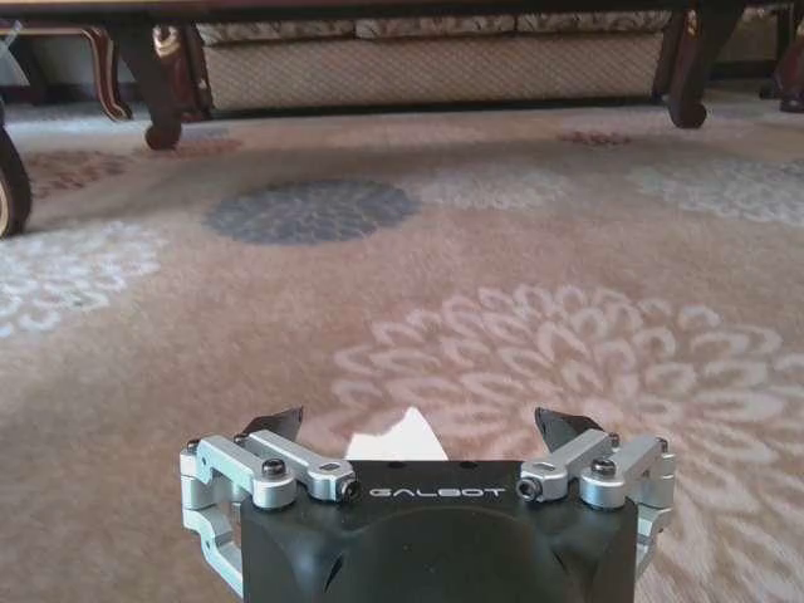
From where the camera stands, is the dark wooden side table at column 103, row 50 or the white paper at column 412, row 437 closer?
The white paper.
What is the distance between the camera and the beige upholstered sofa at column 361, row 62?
170.1cm.
